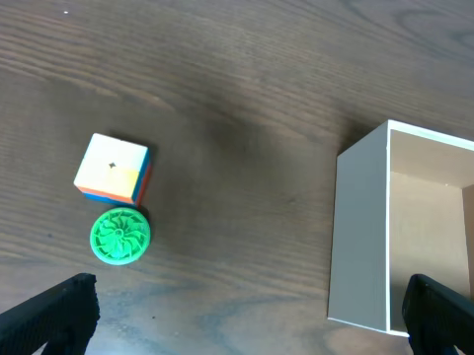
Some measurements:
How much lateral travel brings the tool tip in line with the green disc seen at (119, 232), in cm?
11.4 left
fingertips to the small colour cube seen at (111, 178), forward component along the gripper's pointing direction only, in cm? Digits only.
17.7
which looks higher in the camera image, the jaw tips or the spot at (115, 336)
the jaw tips
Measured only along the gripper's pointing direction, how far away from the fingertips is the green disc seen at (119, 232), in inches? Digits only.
6.6
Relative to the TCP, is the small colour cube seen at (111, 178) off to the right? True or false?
false
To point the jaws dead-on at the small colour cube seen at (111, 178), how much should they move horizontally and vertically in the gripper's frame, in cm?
11.7 left; 5.0 down
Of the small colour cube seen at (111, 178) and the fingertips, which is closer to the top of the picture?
the small colour cube seen at (111, 178)
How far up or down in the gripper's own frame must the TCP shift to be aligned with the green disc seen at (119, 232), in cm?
9.9 down
